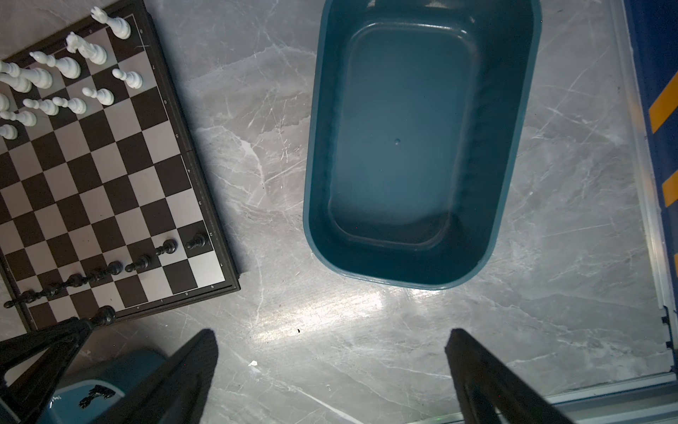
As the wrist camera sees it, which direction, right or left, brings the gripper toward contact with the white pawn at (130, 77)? left
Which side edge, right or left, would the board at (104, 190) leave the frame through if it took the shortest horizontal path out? left
